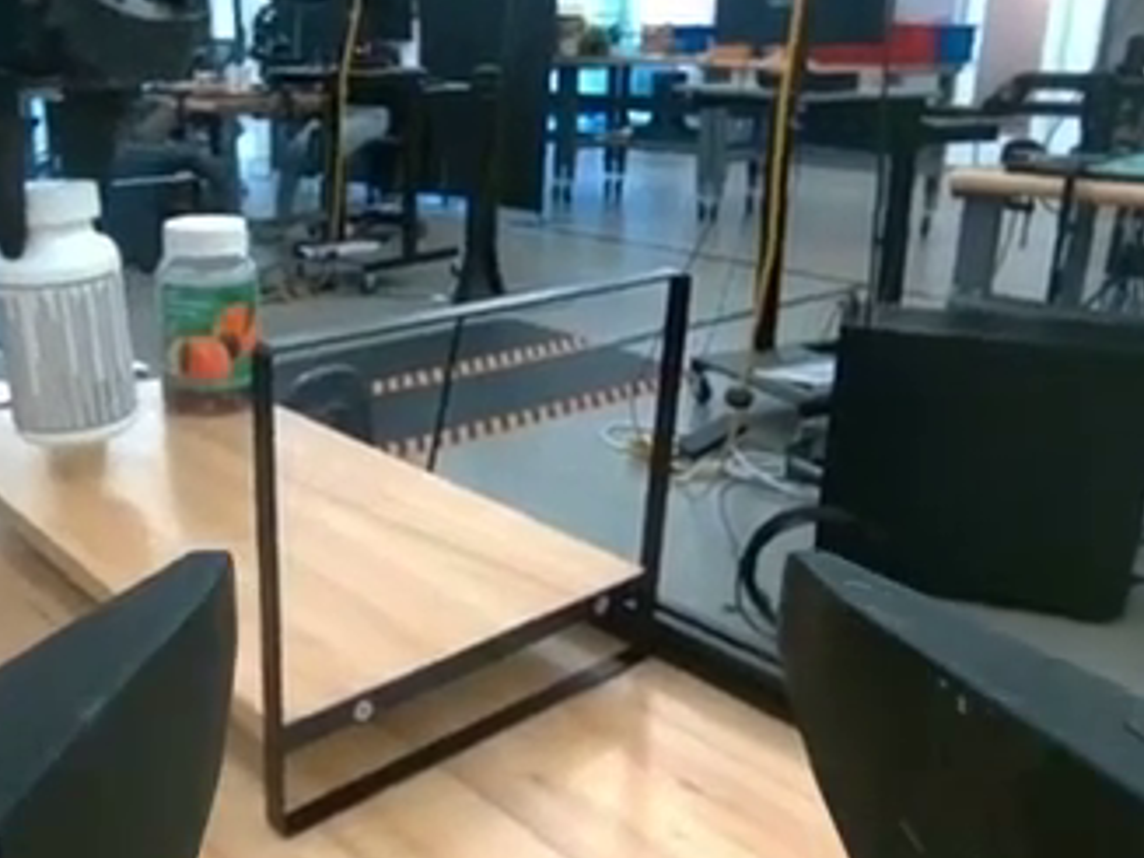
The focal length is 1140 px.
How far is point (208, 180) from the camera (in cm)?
427.5
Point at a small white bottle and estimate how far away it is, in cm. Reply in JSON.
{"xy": [61, 299], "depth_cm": 56.7}
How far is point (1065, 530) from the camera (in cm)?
213.8
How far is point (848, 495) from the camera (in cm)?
227.1
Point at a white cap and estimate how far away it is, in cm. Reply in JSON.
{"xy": [208, 236], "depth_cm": 68.4}
